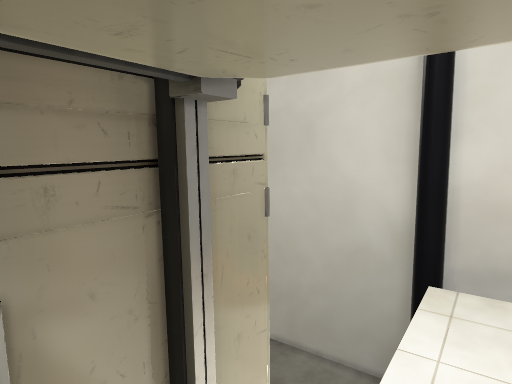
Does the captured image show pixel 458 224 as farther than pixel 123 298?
Yes

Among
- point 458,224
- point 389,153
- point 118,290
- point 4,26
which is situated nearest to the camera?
point 4,26

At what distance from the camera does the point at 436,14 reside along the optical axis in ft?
0.379

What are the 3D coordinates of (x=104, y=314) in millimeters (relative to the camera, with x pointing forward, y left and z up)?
(228, 101, -81)

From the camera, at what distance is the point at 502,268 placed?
1.129 meters

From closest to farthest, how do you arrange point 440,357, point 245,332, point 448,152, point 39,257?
point 39,257 < point 245,332 < point 440,357 < point 448,152

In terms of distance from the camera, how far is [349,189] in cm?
139.8

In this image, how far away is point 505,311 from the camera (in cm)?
89.3

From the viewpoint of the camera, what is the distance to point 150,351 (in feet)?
0.859

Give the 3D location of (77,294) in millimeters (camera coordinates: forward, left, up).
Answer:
(213, 110, -63)

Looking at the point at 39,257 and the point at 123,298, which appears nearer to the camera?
the point at 39,257

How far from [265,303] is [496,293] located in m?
1.112

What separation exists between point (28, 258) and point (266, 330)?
28.1 cm

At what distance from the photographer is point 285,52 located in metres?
0.159

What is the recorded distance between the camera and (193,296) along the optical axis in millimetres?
257

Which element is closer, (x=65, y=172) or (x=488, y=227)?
(x=65, y=172)

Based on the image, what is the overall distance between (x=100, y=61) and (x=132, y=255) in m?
0.132

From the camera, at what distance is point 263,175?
375 millimetres

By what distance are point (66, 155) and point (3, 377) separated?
0.116 meters

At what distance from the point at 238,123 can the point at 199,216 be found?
0.116 meters

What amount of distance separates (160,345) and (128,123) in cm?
17.1

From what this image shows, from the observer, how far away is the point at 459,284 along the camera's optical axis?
1.207m

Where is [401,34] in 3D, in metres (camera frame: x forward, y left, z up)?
(0.136, -0.057, 0.062)
